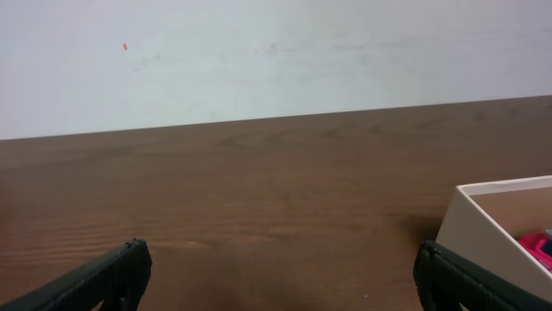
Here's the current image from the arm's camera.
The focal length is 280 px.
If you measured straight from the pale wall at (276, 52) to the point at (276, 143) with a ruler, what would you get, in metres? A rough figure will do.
0.18 metres.

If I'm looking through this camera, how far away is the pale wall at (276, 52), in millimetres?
546 millimetres.

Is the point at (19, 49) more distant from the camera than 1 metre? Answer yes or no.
No.

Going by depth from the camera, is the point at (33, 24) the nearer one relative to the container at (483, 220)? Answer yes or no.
No.

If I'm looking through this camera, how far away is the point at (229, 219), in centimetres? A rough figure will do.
35 centimetres.

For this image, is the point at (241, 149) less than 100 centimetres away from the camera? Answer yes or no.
Yes.

